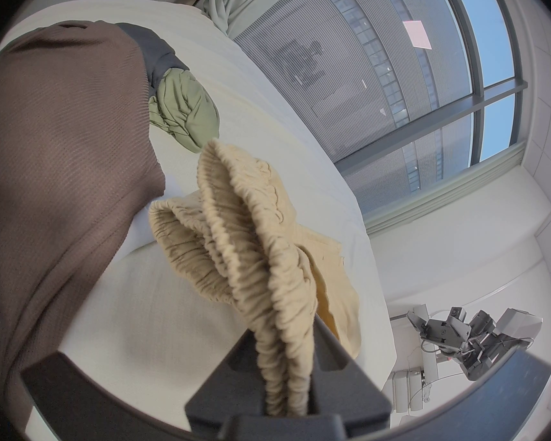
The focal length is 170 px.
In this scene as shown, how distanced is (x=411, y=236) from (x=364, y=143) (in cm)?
134.9

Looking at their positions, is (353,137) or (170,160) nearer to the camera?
(170,160)

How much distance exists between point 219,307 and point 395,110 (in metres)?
1.649

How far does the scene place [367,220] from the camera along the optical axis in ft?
5.715

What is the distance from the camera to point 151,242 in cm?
12.7

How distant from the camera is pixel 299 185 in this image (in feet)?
1.444

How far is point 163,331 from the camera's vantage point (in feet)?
0.341

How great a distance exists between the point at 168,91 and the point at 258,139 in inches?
8.89

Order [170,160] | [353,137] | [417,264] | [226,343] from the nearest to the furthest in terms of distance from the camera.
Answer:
[226,343]
[170,160]
[353,137]
[417,264]

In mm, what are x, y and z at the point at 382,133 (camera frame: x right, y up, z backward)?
(920, 760, -1189)

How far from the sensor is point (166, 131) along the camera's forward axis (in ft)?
0.583

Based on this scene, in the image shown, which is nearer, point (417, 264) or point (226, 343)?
point (226, 343)

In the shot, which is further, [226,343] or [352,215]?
[352,215]

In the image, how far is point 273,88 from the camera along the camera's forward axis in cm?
77.0

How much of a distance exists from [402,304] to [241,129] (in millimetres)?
2585

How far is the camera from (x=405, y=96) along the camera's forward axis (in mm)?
886

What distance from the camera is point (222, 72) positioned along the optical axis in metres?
0.343

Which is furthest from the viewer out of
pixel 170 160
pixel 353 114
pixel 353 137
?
pixel 353 137

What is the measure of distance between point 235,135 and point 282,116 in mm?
429

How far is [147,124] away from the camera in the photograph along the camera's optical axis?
4.82 inches

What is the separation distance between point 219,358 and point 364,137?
64.11 inches

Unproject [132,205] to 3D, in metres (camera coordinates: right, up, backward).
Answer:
(-0.107, 0.011, -0.102)

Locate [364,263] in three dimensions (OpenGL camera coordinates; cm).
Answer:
(44.5, -21.3, -75.3)
